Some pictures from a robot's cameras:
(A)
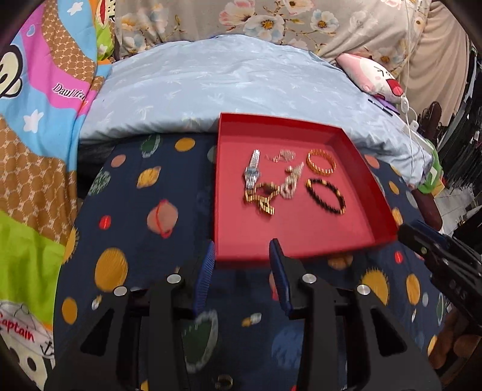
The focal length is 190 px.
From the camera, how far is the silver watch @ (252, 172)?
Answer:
26.7 centimetres.
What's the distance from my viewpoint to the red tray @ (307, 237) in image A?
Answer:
22.2 centimetres.
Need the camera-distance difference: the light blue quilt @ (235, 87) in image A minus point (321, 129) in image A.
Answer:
6.4 centimetres.
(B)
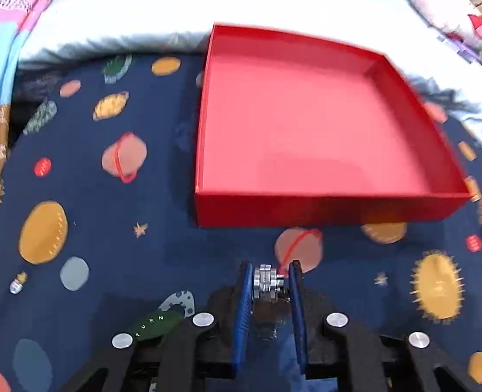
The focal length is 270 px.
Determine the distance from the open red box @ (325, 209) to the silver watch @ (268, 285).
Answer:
7.8 centimetres.
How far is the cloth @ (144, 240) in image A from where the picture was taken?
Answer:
19.6 centimetres.
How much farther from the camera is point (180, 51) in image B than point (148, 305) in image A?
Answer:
24.3 centimetres.
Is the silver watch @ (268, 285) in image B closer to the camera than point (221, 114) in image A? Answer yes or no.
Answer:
Yes.
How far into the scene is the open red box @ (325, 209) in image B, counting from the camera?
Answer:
17.2 centimetres.
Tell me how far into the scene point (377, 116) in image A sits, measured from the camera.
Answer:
47.6 centimetres.
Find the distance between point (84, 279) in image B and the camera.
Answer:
15.9 centimetres.
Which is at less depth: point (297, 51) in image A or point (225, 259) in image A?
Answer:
Point (225, 259) in image A.
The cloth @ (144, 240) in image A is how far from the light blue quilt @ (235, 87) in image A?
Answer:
37.6 centimetres.
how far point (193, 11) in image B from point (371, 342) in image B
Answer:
40.6 centimetres.
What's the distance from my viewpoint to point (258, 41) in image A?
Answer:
72.7 centimetres.
